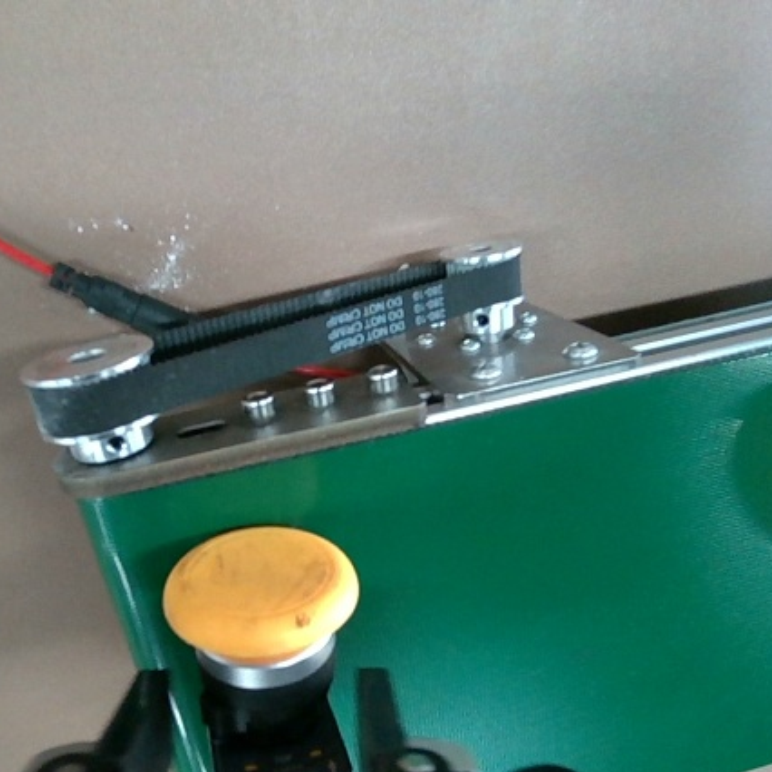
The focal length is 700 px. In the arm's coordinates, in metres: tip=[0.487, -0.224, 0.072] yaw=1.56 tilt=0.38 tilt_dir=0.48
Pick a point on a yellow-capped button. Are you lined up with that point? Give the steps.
Yellow-capped button: pixel (261, 593)
Where the gripper would land: (264, 708)
Error right in the picture: about 0.001 m
Error up in the picture: about 0.037 m
Picture right, in the arm's axes = (cos(yaw), sin(yaw)) = (cos(1.56), sin(1.56)) = (0.011, 1.000)
Picture up, in the arm's axes = (-sin(yaw), cos(yaw)) = (-1.000, 0.011)
Move = error right * picture right + error up * picture up = 0.001 * (0.011, 1.000) + 0.037 * (-1.000, 0.011) = (-0.037, 0.001) m
Target = tip + move = (0.487, -0.224) + (-0.037, 0.001) = (0.450, -0.223) m
Distance to move = sqrt((-0.037)^2 + 0.001^2) = 0.037 m
Lined up (within 0.02 m)? 0.037 >= 0.02, so no
